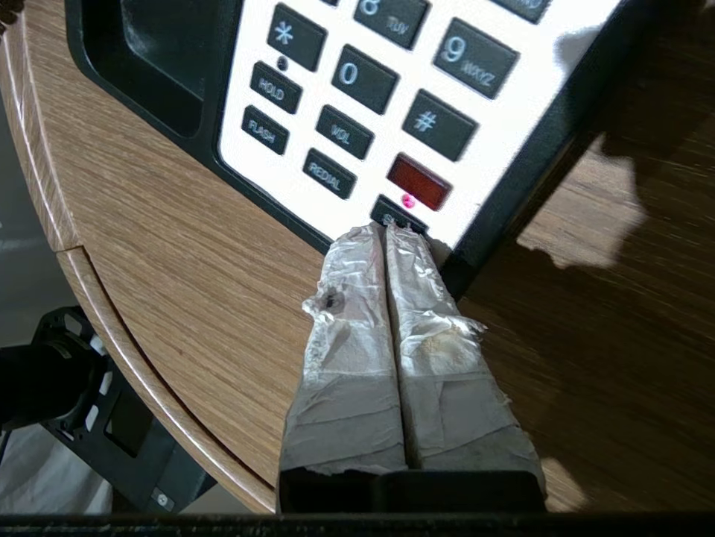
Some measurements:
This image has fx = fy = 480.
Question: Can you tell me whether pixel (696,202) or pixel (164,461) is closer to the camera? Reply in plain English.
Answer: I'd say pixel (696,202).

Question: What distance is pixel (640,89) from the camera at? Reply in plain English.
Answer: The depth is 12.0 centimetres.

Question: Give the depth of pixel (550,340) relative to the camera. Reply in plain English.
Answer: I'd say 15.5 centimetres.

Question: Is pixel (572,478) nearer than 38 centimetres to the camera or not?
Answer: yes

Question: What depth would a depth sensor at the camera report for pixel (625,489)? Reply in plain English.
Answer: Depth: 16.1 centimetres.

